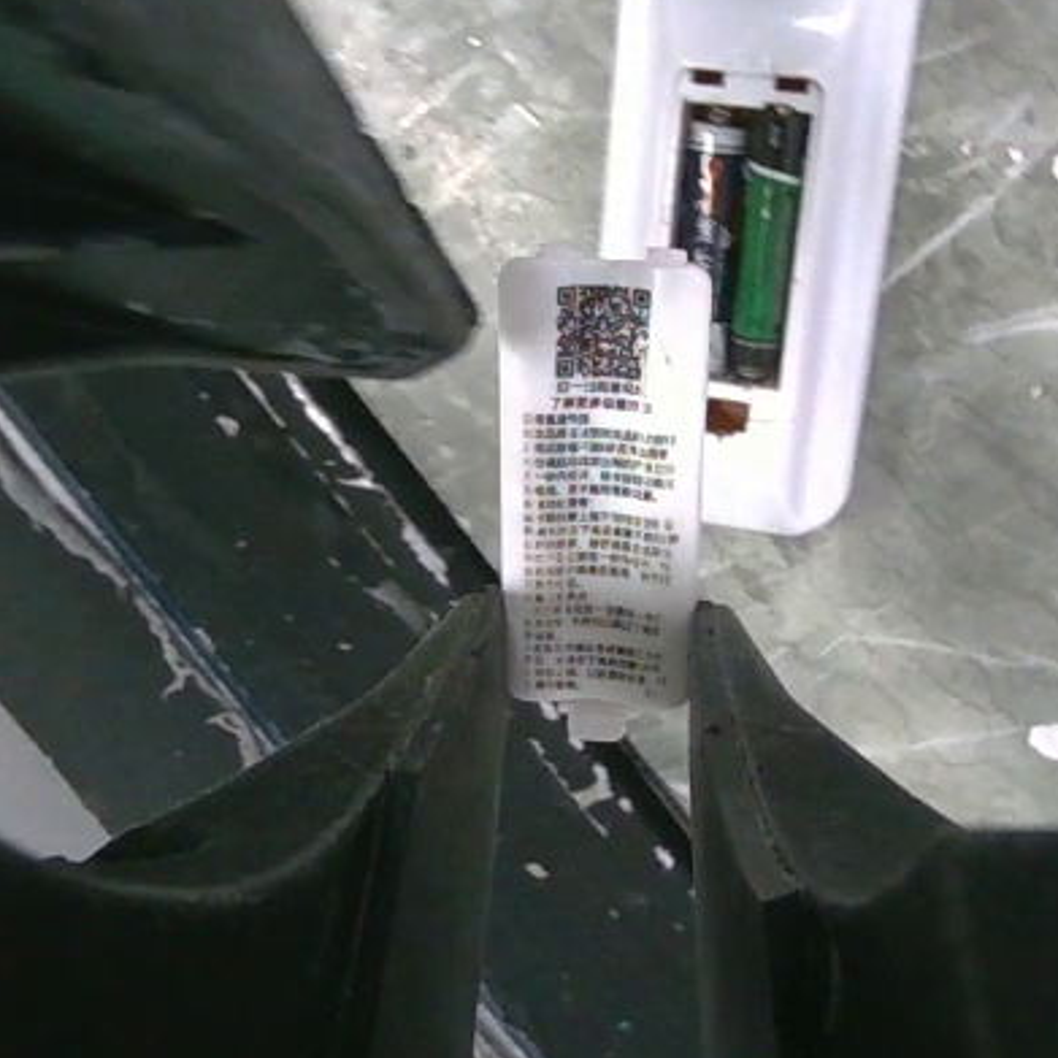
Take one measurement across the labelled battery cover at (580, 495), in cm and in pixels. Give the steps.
Physical span ≈ 2.3 cm
Endpoints: (501, 495), (699, 495)
Span in pixels = 699 − 501 = 198 px
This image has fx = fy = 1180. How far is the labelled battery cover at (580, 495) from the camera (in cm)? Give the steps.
Distance = focal length × physical span ÷ span in pixels = 1180 × 2.3 ÷ 198 = 13.7 cm
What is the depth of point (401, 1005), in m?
0.079
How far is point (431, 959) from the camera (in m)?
0.089
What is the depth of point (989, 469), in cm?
21.5
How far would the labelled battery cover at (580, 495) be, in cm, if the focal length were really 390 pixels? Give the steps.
Distance = focal length × physical span ÷ span in pixels = 390 × 2.3 ÷ 198 = 4.5 cm
